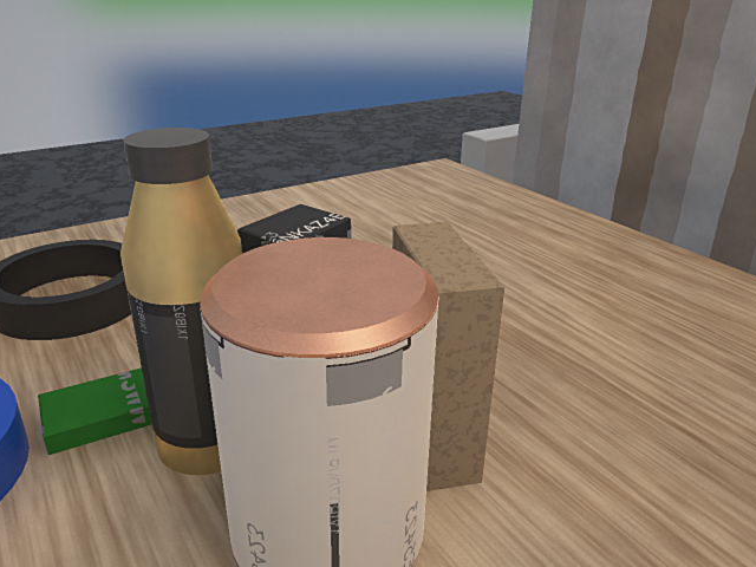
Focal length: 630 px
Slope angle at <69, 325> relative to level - 90°
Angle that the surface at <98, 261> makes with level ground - 90°
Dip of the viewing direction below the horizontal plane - 27°
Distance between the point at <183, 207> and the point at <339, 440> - 10.4 cm
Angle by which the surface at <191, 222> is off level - 70°
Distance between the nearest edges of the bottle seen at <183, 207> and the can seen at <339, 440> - 1.8 cm
